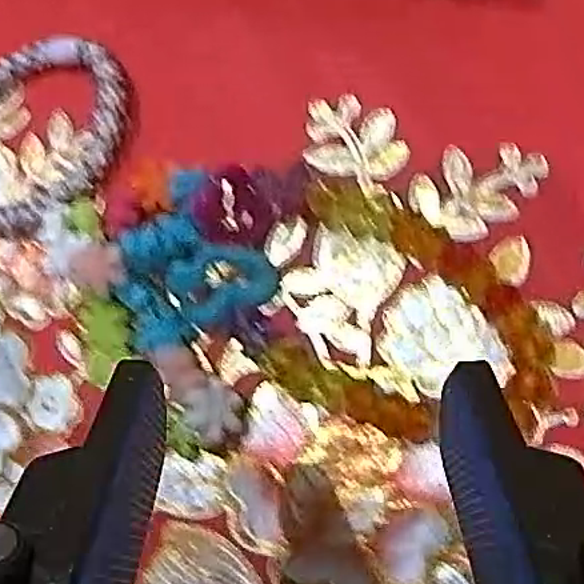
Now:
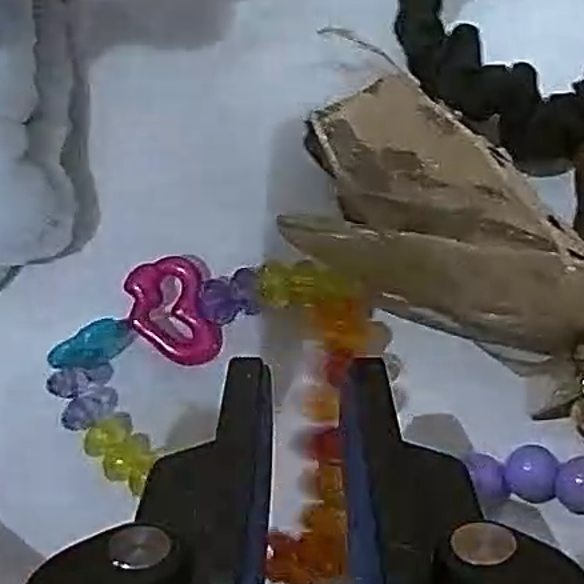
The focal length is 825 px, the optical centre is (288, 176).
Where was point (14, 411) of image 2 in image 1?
out of view
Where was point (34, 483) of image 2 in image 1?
out of view
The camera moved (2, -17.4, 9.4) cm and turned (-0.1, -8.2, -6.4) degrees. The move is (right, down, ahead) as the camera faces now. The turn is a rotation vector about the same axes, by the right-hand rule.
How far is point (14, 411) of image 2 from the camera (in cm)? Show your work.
Same point in image 1: out of view, so can't triangulate
Depth by eye ≈ 17.4 cm
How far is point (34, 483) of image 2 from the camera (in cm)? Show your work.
Same point in image 1: out of view, so can't triangulate
Depth by eye ≈ 16.6 cm
